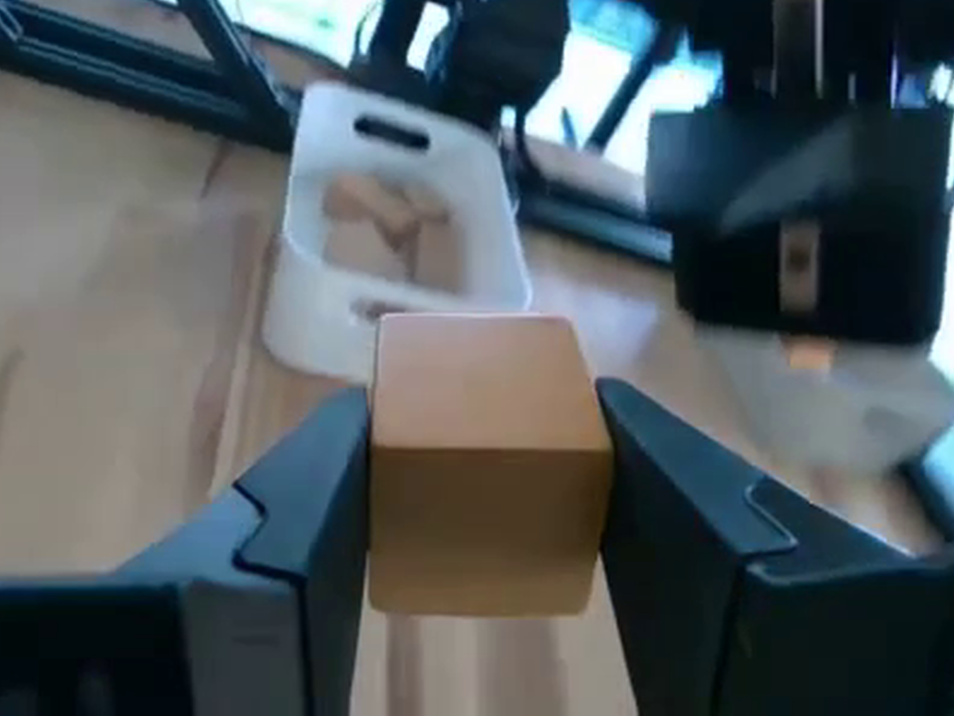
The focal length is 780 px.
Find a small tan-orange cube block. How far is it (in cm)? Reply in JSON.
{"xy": [490, 439], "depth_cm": 9.2}
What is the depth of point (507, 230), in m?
0.486
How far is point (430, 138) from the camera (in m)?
0.569
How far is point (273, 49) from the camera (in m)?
0.728
